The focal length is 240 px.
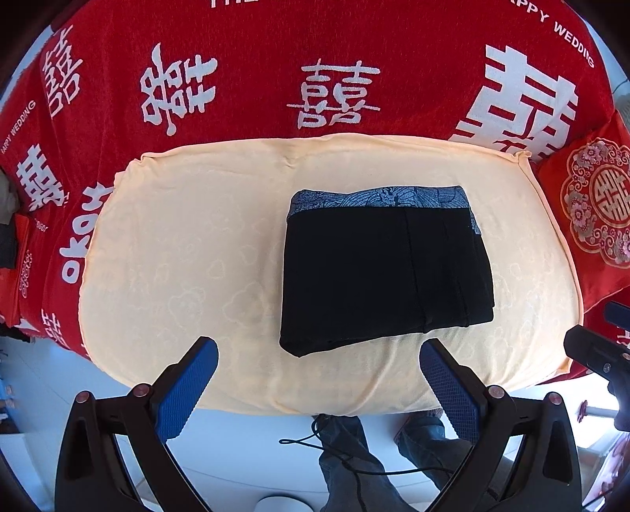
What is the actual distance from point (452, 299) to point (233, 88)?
0.50m

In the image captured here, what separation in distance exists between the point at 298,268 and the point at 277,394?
7.75 inches

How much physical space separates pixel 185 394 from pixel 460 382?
0.11m

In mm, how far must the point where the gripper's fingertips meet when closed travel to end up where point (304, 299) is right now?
155

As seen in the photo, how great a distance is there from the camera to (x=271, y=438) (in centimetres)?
72.2

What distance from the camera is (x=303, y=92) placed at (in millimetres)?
360

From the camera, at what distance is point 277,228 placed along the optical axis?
0.40m

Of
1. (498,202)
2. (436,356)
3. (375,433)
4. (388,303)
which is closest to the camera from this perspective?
(436,356)

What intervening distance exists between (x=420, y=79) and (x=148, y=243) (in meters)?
0.58

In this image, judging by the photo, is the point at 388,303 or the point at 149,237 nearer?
the point at 388,303

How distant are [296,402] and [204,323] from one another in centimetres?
18.6

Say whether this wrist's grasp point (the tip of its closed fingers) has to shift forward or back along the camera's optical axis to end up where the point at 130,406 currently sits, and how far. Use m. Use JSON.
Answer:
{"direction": "back", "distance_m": 0.077}

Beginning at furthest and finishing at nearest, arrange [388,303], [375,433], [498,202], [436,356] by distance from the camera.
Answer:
[375,433] → [498,202] → [388,303] → [436,356]

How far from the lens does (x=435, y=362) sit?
94 mm

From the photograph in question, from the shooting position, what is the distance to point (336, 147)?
1.416 ft

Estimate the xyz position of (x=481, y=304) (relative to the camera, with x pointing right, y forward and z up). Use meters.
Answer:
(0.203, 0.250, -0.045)

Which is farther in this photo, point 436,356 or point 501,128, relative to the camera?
point 501,128

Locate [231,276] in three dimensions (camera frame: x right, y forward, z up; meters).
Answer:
(-0.134, 0.364, -0.014)

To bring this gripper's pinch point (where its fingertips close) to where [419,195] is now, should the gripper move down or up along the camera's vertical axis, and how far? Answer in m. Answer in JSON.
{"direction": "up", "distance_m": 0.131}

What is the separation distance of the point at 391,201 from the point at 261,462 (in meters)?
0.97

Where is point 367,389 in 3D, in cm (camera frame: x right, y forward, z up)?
(7.2, 31.6, -17.5)

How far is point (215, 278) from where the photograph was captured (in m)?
0.36

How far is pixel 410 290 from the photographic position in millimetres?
268

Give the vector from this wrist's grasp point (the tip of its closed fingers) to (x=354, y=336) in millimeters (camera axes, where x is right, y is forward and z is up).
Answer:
(43, 139, -43)

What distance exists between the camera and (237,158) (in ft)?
1.45

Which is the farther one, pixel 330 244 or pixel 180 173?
pixel 180 173

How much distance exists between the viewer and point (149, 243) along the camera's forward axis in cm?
38.1
